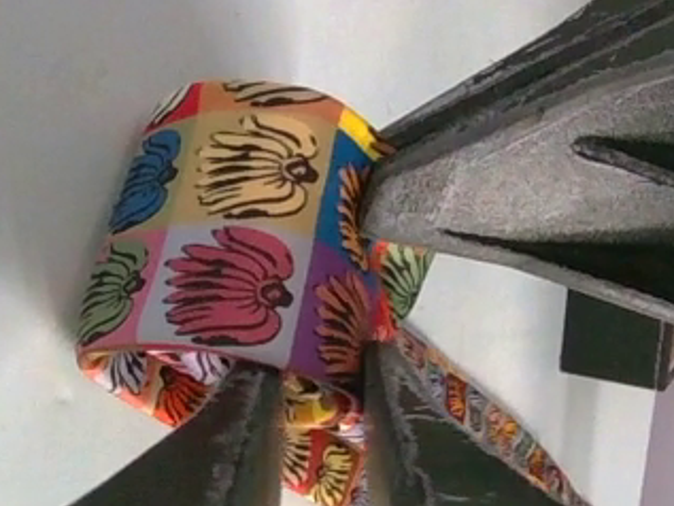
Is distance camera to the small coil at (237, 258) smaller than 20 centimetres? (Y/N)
Y

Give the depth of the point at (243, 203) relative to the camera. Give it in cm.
About 13.6 centimetres

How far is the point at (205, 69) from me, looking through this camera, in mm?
About 175 millimetres

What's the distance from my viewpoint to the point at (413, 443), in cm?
About 9.8 centimetres

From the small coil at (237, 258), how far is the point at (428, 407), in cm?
About 3.8 centimetres

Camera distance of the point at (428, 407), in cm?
About 11.2 centimetres

